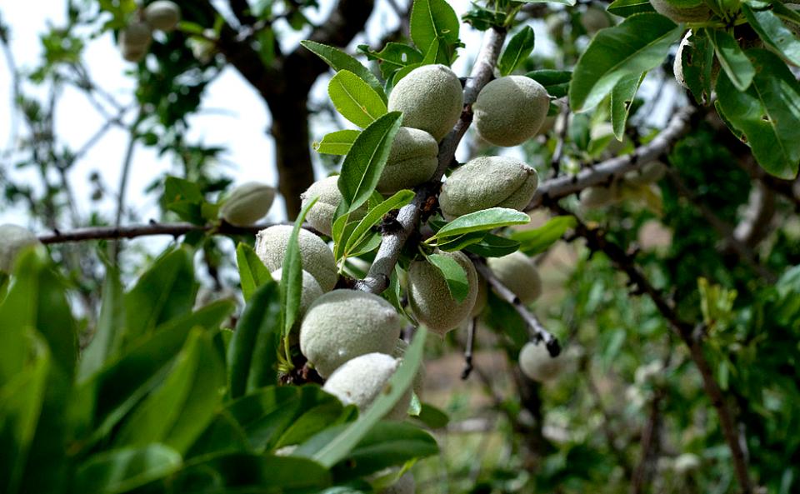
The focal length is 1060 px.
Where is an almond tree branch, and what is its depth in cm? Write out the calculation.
Position in the image: (680, 329)
Edges: (557, 204), (752, 491)
Apparent size = sqrt((752 - 557)^2 + (491 - 204)^2) = 347 px
Physical size: about 17.7 cm
Depth = focal length * physical size / apparent size = 1060 * 17.7 / 347 = 54.1 cm
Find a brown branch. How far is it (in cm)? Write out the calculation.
Position in the image: (152, 232)
Edges: (39, 237), (309, 227)
Apparent size = sqrt((309 - 39)^2 + (237 - 227)^2) = 270 px
Physical size: about 11.8 cm
Depth = focal length * physical size / apparent size = 1060 * 11.8 / 270 = 46.3 cm
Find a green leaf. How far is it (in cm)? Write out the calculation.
Position in the image: (292, 272)
Edges: (284, 336), (309, 197)
Apparent size = sqrt((309 - 284)^2 + (336 - 197)^2) = 141 px
Physical size: about 4.0 cm
Depth = focal length * physical size / apparent size = 1060 * 4.0 / 141 = 30.1 cm
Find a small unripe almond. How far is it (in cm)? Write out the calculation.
Position in the image: (347, 328)
Edges: (300, 343), (398, 314)
Apparent size = sqrt((398 - 300)^2 + (343 - 314)^2) = 102 px
Physical size: about 2.8 cm
Depth = focal length * physical size / apparent size = 1060 * 2.8 / 102 = 29.1 cm
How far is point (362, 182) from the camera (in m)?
0.33
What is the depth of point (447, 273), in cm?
33.4
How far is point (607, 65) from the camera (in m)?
0.31
